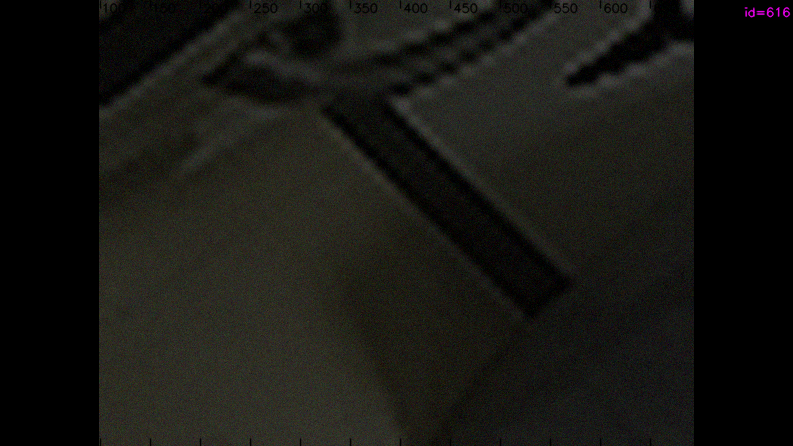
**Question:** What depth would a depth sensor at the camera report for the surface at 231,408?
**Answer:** Around 1.27 metres.

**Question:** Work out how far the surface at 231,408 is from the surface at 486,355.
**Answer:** Around 0.53 metres.

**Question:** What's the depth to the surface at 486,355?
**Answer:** Around 1.65 metres.

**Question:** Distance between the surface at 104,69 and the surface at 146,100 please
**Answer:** Around 0.03 metres.

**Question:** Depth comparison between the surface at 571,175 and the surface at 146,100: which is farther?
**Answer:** The surface at 571,175.

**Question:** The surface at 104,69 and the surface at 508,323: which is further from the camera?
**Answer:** The surface at 508,323.

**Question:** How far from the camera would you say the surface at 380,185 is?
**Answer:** Around 1.77 metres.

